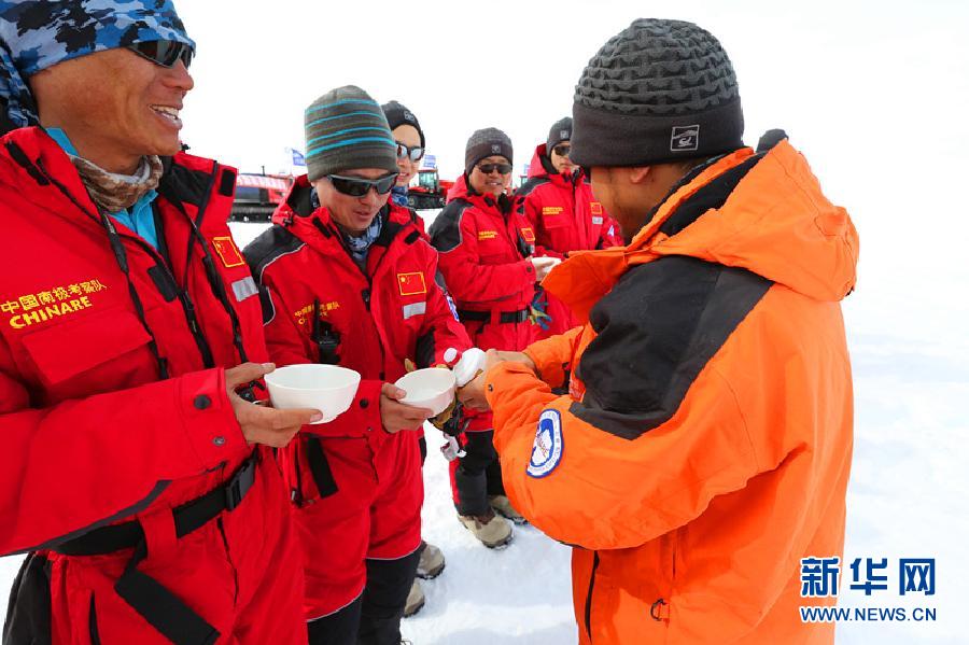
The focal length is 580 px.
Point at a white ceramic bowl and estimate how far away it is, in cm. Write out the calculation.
Pixel: (313, 389)
Edges: (266, 384), (355, 391)
Span in the image = √((355 - 266)² + (391 - 384)²) = 89 px
True span ≈ 14.1 cm
Distance = focal length · true span / span in the image = 580 · 14.1 / 89 = 91.9 cm
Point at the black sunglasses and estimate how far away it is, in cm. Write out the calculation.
Pixel: (362, 184)
Edges: (329, 182), (395, 182)
Span in the image = 395 - 329 = 66 px
True span ≈ 14.6 cm
Distance = focal length · true span / span in the image = 580 · 14.6 / 66 = 128.3 cm
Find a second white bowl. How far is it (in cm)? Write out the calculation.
Pixel: (429, 389)
Edges: (394, 383), (453, 390)
Span in the image = √((453 - 394)² + (390 - 383)²) = 59 px
True span ≈ 12.3 cm
Distance = focal length · true span / span in the image = 580 · 12.3 / 59 = 120.9 cm
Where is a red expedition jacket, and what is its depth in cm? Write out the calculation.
Pixel: (362, 345)
Edges: (304, 177), (355, 597)
Span in the image = √((355 - 304)² + (597 - 177)²) = 423 px
True span ≈ 93.8 cm
Distance = focal length · true span / span in the image = 580 · 93.8 / 423 = 128.6 cm
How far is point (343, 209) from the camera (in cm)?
130.4
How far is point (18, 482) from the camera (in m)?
0.720
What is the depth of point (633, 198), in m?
0.900
